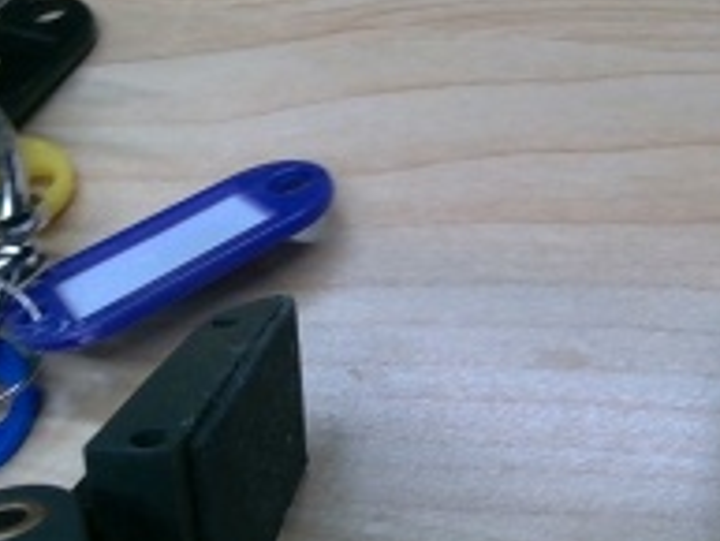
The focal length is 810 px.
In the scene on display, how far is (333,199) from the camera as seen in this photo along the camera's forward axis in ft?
0.43

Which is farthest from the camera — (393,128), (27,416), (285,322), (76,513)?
(393,128)

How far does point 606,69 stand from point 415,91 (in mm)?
33

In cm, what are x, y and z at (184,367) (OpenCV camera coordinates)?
(-1.6, 0.9, 7.9)

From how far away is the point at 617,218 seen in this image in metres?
0.12

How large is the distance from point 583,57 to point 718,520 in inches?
3.24

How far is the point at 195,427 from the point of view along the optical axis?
0.07 m

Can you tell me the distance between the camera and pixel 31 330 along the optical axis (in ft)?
0.36

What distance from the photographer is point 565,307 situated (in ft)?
0.38

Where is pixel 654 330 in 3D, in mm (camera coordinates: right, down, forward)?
(42, 8, 112)

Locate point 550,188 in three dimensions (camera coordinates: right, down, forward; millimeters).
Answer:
(30, -13, 127)

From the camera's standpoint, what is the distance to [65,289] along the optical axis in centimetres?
11.5

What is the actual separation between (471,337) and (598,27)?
66mm

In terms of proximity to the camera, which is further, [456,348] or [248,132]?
[248,132]

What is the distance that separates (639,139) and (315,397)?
6.7 cm

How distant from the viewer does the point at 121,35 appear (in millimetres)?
155

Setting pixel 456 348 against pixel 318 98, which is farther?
pixel 318 98

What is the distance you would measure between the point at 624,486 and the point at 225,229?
0.214ft

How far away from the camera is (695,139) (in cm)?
12.9

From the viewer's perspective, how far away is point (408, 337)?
116 millimetres

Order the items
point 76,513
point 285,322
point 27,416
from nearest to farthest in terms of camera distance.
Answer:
point 76,513 < point 285,322 < point 27,416

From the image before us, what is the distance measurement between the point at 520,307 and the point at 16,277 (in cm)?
6.9

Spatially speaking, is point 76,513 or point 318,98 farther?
point 318,98
